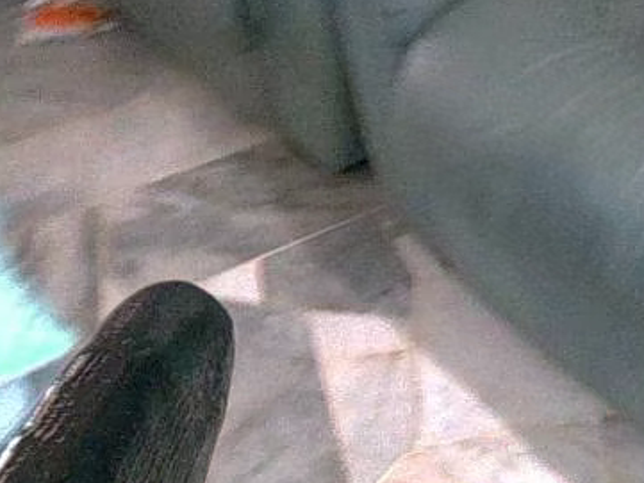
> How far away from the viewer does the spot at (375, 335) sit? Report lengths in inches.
~40.2 in
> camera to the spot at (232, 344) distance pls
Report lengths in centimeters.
~10.6 cm
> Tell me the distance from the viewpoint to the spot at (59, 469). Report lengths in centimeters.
~6.5 cm
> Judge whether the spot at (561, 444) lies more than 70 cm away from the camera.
yes
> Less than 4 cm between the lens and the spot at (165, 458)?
no
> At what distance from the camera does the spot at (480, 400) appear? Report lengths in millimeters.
~914 mm
